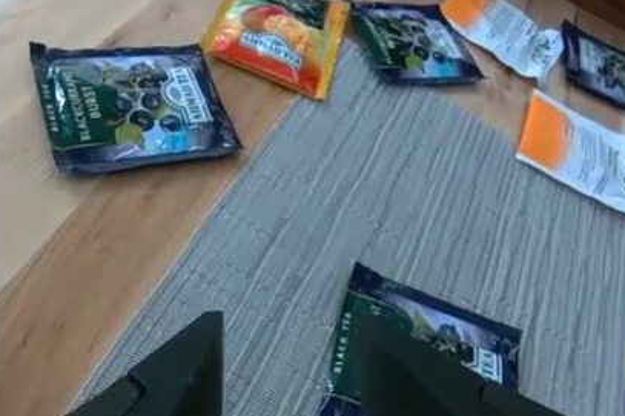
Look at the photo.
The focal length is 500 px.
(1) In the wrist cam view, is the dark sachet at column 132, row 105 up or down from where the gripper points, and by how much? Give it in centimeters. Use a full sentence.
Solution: The gripper's vertical error to the dark sachet at column 132, row 105, expressed in its own frame, is 4 cm up.
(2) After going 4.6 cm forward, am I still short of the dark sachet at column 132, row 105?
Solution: Yep.
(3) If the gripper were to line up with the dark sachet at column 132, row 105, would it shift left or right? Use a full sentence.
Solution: Aligning the TCP with the dark sachet at column 132, row 105 requires a shift to the left.
